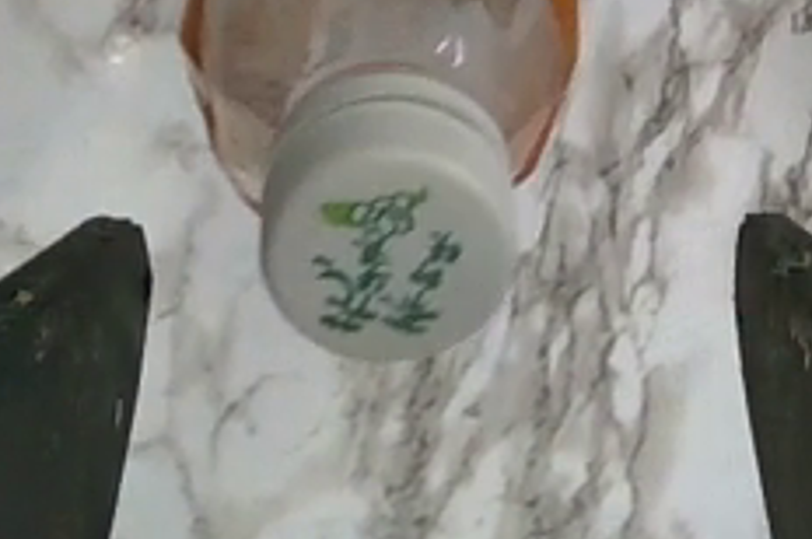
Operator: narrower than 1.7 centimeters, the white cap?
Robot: no
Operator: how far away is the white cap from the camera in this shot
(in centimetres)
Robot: 15.4 centimeters
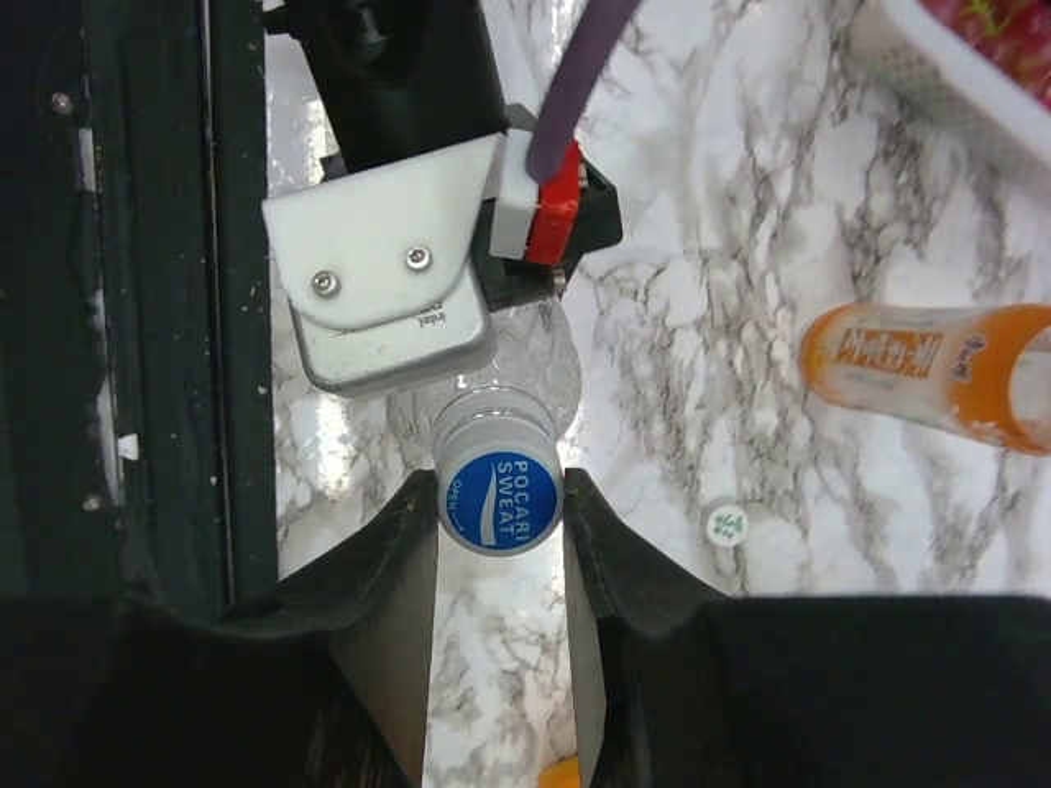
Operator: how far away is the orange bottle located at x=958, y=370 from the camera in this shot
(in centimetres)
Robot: 26.9 centimeters
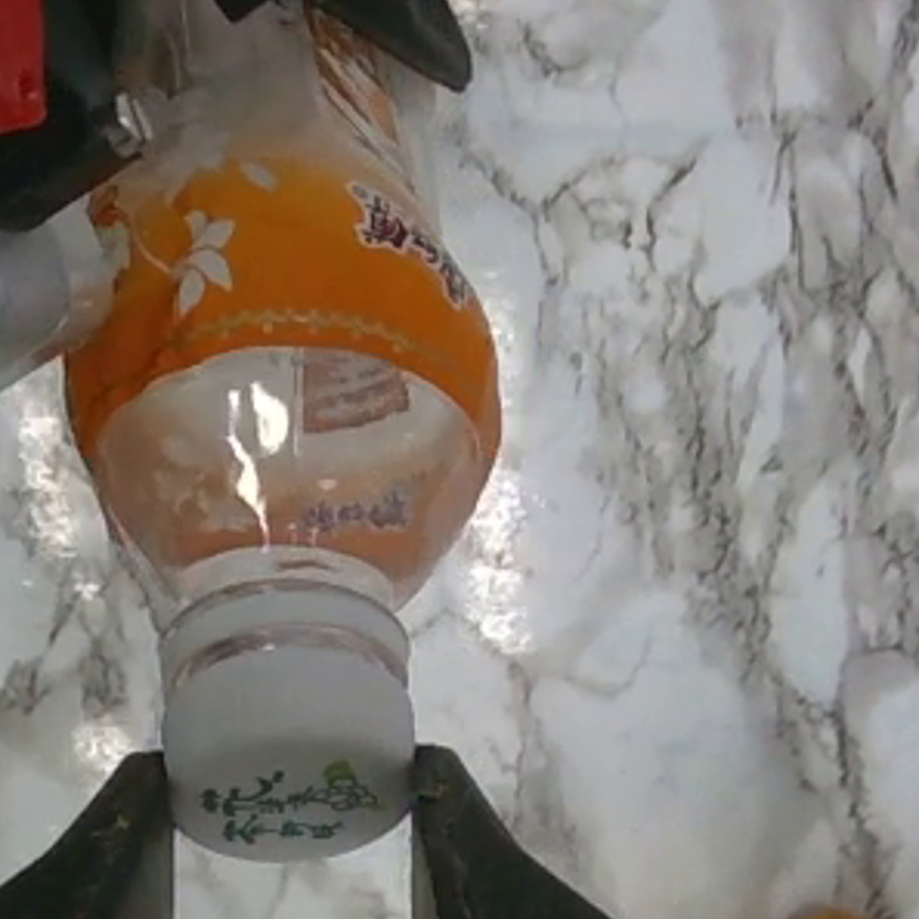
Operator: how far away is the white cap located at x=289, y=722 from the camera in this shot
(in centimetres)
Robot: 13.4 centimeters
